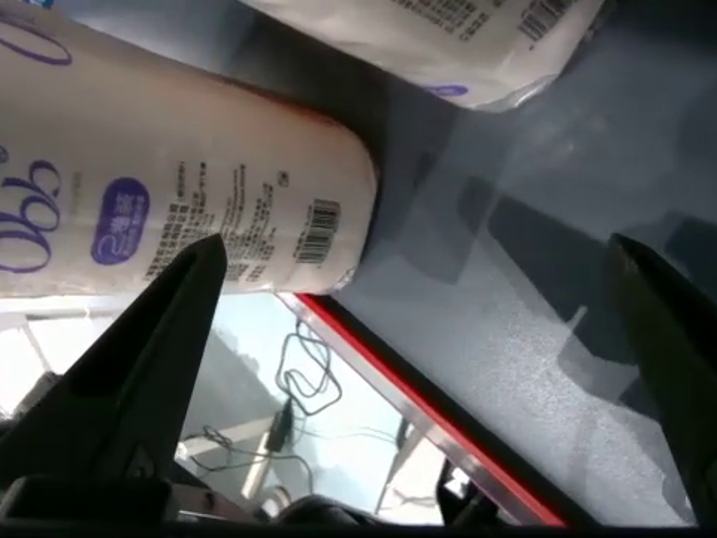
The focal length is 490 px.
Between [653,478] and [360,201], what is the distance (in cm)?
13.9

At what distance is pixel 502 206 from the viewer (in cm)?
17.1

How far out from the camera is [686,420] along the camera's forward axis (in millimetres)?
88

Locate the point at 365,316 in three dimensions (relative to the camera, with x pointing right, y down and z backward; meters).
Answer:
(0.003, 0.021, -0.223)

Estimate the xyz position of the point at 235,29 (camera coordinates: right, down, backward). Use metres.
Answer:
(-0.067, -0.131, -0.268)

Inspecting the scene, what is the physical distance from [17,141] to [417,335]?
0.487 ft

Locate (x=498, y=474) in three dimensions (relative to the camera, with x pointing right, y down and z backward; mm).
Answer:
(52, 76, -178)

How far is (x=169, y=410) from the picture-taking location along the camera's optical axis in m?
0.09

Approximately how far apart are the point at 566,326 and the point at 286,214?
0.10 metres

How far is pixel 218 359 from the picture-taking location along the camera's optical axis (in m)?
1.72

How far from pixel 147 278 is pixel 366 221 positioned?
9.4cm

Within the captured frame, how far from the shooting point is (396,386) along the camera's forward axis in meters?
0.21

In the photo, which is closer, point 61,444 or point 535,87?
point 61,444

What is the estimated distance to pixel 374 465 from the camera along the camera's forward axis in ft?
4.29

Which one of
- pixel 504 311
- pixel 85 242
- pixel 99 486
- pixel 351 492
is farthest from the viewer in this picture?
pixel 351 492

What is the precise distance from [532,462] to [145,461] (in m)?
0.14

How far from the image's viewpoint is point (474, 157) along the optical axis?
6.98 inches

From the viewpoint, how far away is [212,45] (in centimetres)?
28.2

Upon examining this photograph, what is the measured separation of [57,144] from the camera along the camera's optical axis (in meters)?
0.11

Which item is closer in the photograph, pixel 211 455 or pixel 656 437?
pixel 656 437

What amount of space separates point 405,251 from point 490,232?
4.0cm

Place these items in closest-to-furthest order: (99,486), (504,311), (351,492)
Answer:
(99,486) → (504,311) → (351,492)

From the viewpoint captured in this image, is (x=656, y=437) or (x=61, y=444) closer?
(x=61, y=444)
